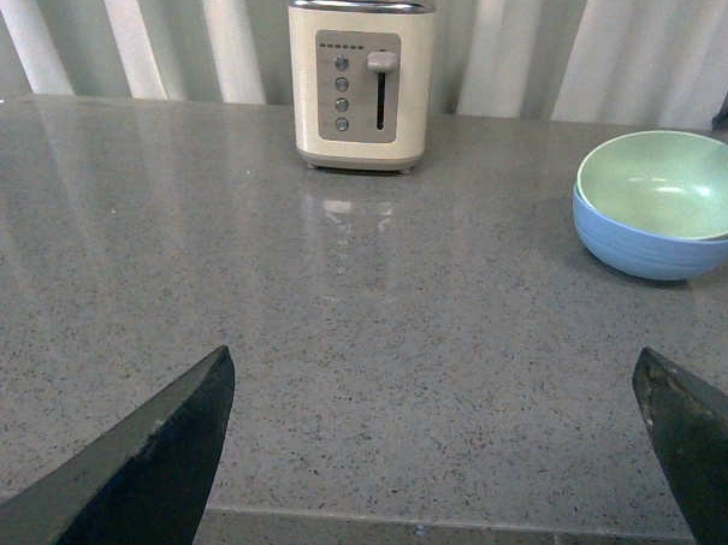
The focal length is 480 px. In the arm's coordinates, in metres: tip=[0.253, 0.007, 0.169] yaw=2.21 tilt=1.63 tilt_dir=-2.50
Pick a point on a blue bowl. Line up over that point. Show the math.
Blue bowl: at (645, 255)
Spot straight below the gripper: below the picture
Error right in the picture ≈ 0.183 m
Error up in the picture ≈ 0.231 m
Picture right, in the arm's axes = (cos(yaw), sin(yaw)) = (cos(2.21), sin(2.21)) = (-0.597, 0.803)
Picture up, in the arm's axes = (-sin(yaw), cos(yaw)) = (-0.803, -0.597)
Move = error right · picture right + error up · picture up = 0.183 · (-0.597, 0.803) + 0.231 · (-0.803, -0.597) = (-0.295, 0.009) m
Target = tip + move = (0.253, 0.007) + (-0.295, 0.009) = (-0.042, 0.016) m
Length of the move = √((-0.295)² + 0.009²) = 0.295 m
Lined up before the move (within 0.02 m)? 0.295 ≥ 0.02, so no
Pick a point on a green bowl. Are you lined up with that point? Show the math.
Green bowl: at (678, 184)
Spot straight below the gripper: below the picture
Error right in the picture ≈ 0.252 m
Error up in the picture ≈ 0.327 m
Picture right, in the arm's axes = (cos(yaw), sin(yaw)) = (cos(2.21), sin(2.21)) = (-0.597, 0.803)
Picture up, in the arm's axes = (-sin(yaw), cos(yaw)) = (-0.803, -0.597)
Move = error right · picture right + error up · picture up = 0.252 · (-0.597, 0.803) + 0.327 · (-0.803, -0.597) = (-0.413, 0.007) m
Target = tip + move = (0.253, 0.007) + (-0.413, 0.007) = (-0.160, 0.014) m
Length of the move = √((-0.413)² + 0.007²) = 0.413 m
Lined up (within 0.02 m)? 0.413 ≥ 0.02, so no
